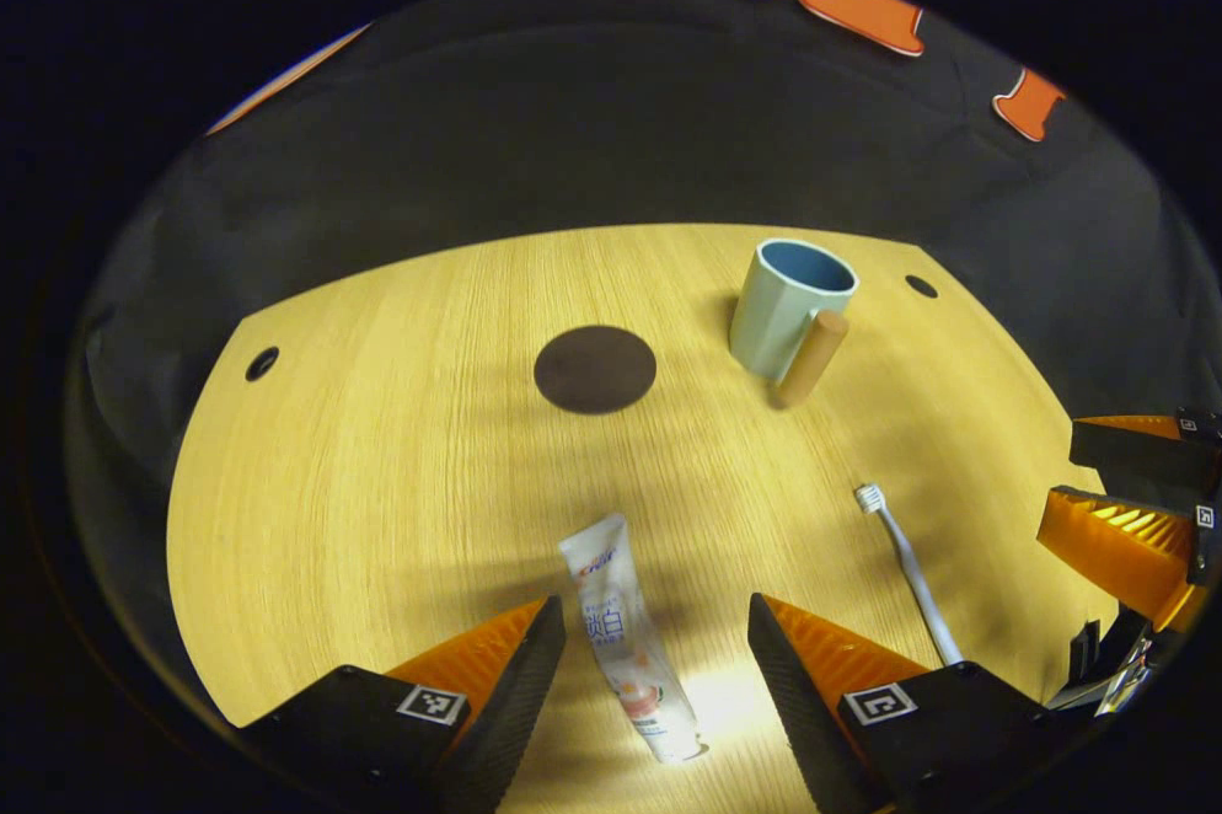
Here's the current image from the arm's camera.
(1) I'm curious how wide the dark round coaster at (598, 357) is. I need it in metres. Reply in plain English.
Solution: The dark round coaster at (598, 357) is approximately 0.081 m in width.
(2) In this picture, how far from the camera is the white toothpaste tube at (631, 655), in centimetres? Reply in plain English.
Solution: The estimated depth of the white toothpaste tube at (631, 655) from the camera is 14.9 cm.
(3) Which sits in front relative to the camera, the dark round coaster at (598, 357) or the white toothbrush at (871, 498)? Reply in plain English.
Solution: Comparing how far the dark round coaster at (598, 357) and the white toothbrush at (871, 498) are from the camera, the nearer is the white toothbrush.
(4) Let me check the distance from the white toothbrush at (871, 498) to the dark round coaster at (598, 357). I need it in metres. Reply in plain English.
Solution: Taking depth into account, the white toothbrush at (871, 498) and the dark round coaster at (598, 357) are 0.204 m apart.
